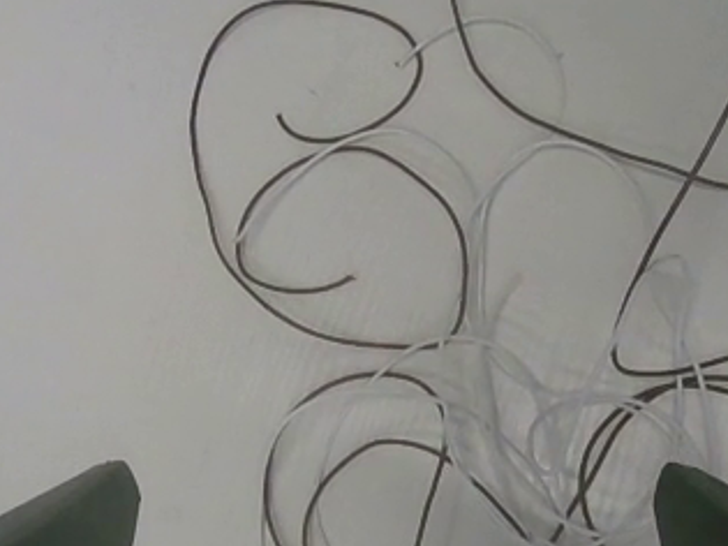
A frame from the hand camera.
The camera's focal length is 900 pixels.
[request] Relative to the camera, is the spot at pixel x=125, y=107 farther off than the spot at pixel x=359, y=491?
[reply] Yep
[request] Camera distance of the spot at pixel x=308, y=315, in centimetres? Tell me briefly.
[reply] Roughly 35.6 cm.
[request] Estimate the camera's range to the spot at pixel x=426, y=440. Report lengths in centimetres. Tell me briefly.
[reply] Looks like 33.0 cm.
[request] So how far away from us is the spot at pixel x=726, y=345 in this picture, in centimetres? Tell me briefly.
[reply] The camera is 30.5 cm from the spot at pixel x=726, y=345.
[request] How far from the spot at pixel x=426, y=440 is the spot at pixel x=726, y=345, in centimetres? Tell me briefly.
[reply] Roughly 11.1 cm in a straight line.
[request] Find the real distance, not the image one, between the spot at pixel x=359, y=491 and the spot at pixel x=694, y=102. Report lengths in centimetres. Tell me briefly.
[reply] About 18.7 cm, straight-line.
